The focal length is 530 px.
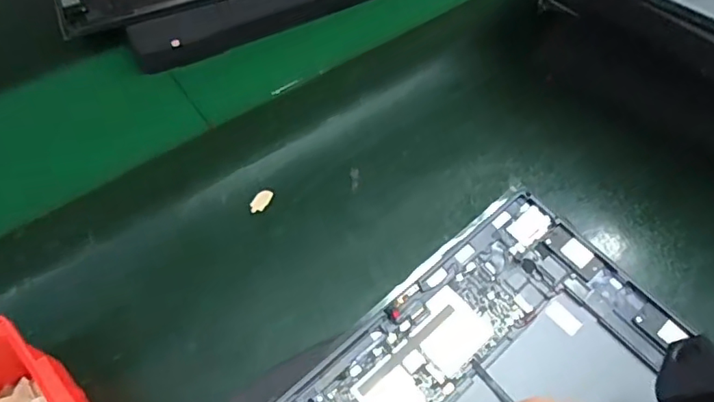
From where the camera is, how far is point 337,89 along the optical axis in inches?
16.53

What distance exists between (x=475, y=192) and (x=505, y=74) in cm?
11.0

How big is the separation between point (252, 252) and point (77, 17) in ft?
0.84

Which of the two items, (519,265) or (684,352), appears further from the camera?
(519,265)

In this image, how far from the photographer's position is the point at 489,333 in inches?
12.24

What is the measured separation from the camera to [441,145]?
0.41m

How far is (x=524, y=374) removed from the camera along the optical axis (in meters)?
0.30

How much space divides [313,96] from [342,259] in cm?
13.8

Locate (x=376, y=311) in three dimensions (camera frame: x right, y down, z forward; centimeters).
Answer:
(1.2, 6.4, 31.1)

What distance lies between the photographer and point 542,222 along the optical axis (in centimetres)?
34.8

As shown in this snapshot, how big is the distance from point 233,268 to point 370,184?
112 millimetres

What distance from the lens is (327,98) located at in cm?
41.8

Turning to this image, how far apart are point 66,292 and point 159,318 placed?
0.06m

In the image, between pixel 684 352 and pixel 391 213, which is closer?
pixel 684 352

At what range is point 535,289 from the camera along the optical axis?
327mm

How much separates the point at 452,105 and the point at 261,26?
180 mm

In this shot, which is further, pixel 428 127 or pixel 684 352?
pixel 428 127

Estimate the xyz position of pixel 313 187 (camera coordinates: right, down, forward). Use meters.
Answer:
(-0.031, -0.010, 0.384)

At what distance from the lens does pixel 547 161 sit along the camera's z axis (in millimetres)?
402

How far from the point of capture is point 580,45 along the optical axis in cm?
42.6

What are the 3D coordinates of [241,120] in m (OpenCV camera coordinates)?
(-0.090, -0.063, 0.417)

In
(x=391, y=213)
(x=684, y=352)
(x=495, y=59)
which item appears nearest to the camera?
(x=684, y=352)

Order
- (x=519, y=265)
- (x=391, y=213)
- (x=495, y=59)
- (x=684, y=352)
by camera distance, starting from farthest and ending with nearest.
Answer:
(x=495, y=59) → (x=391, y=213) → (x=519, y=265) → (x=684, y=352)
